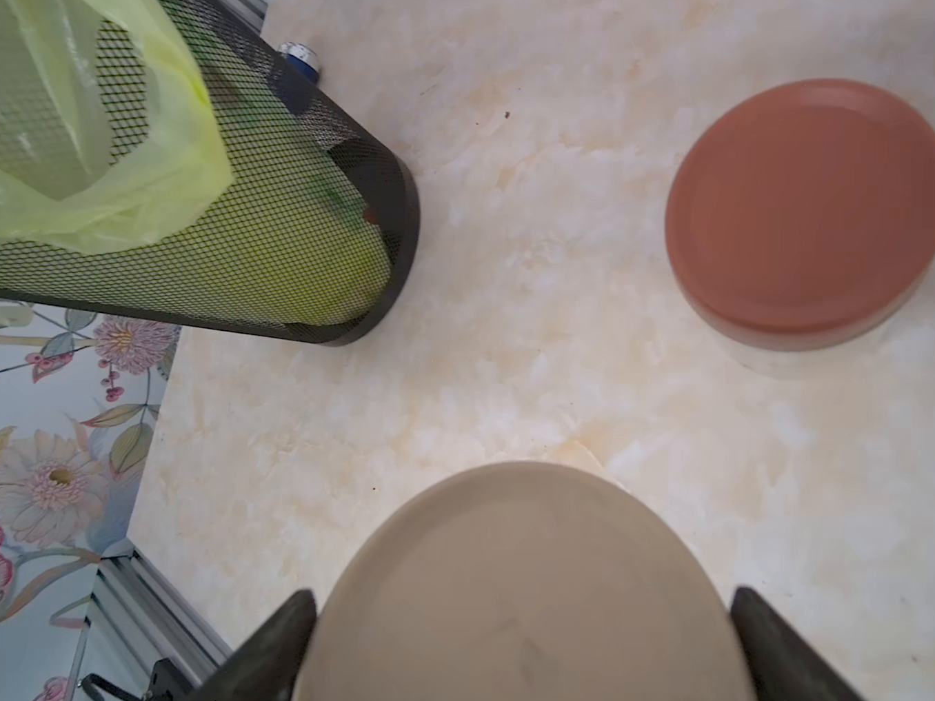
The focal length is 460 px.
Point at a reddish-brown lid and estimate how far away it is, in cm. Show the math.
Location: (805, 210)
Edge pixels: (709, 127), (907, 299)
Size in pixels = √((907 − 709)² + (299 − 127)²) = 262 px
Actual size ≈ 8.1 cm
Depth = focal length × actual size ÷ size in pixels = 460 × 8.1 ÷ 262 = 14.2 cm
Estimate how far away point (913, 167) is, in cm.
13.6
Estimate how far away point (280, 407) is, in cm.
46.8
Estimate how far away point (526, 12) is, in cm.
37.6
